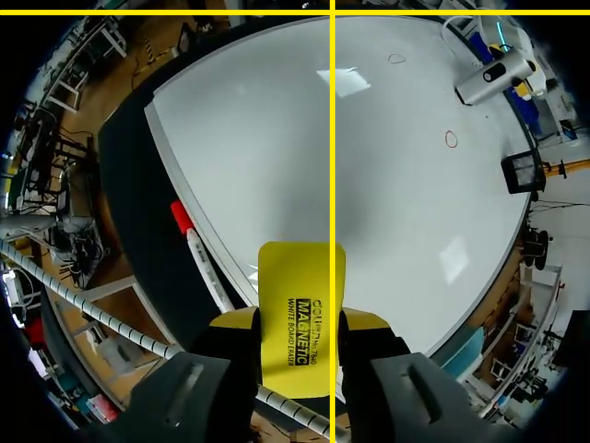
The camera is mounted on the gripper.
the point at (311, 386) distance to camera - 8.4 centimetres
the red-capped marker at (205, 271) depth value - 18.5 centimetres
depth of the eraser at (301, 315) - 8.9 centimetres
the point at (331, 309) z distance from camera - 9.0 centimetres
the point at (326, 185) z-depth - 19.6 centimetres
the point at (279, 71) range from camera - 19.4 centimetres
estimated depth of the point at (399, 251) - 20.1 centimetres
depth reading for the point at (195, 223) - 18.9 centimetres
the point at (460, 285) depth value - 20.8 centimetres
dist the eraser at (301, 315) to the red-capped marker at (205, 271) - 13.9 centimetres
